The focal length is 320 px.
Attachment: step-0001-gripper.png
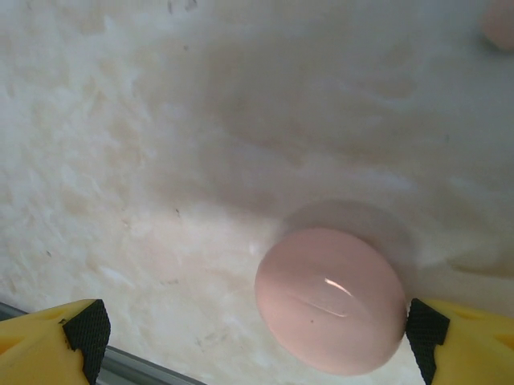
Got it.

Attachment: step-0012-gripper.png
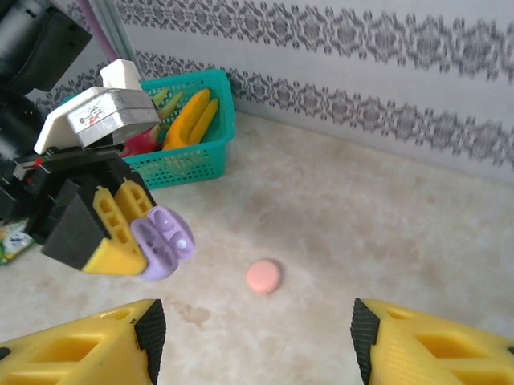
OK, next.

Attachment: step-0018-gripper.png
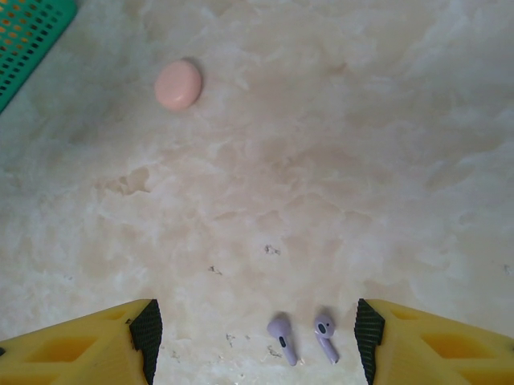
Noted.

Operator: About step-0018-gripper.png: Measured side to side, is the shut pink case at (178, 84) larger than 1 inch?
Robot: yes
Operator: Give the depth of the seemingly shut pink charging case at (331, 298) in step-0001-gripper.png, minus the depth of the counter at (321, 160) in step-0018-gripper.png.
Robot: -5.6 inches
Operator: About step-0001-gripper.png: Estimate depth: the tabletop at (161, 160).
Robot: 5.4 inches
